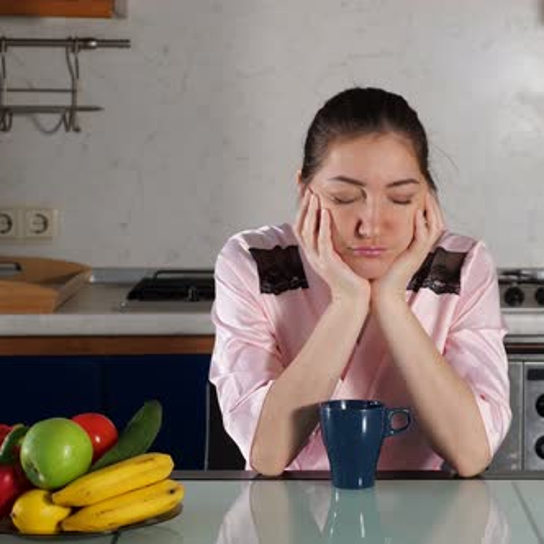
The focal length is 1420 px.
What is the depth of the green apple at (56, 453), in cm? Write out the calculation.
Edge pixels: (19, 454), (93, 454)
True span ≈ 8.0 cm
Span in pixels = 93 − 19 = 74 px
Depth = focal length × true span ÷ span in pixels = 1420 × 8.0 ÷ 74 = 153.5 cm
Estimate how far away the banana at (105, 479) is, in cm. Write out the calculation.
Edge pixels: (52, 501), (172, 460)
True span ≈ 13.8 cm
Span in pixels = √((172 − 52)² + (501 − 460)²) = 127 px
Depth = focal length × true span ÷ span in pixels = 1420 × 13.8 ÷ 127 = 154.3 cm
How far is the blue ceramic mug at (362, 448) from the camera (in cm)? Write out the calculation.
Edge pixels: (320, 422), (411, 422)
True span ≈ 11.1 cm
Span in pixels = 411 − 320 = 91 px
Depth = focal length × true span ÷ span in pixels = 1420 × 11.1 ÷ 91 = 173.2 cm
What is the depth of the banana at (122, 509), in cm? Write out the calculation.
Edge pixels: (62, 530), (184, 490)
True span ≈ 14.0 cm
Span in pixels = √((184 − 62)² + (530 − 490)²) = 128 px
Depth = focal length × true span ÷ span in pixels = 1420 × 14.0 ÷ 128 = 155.3 cm
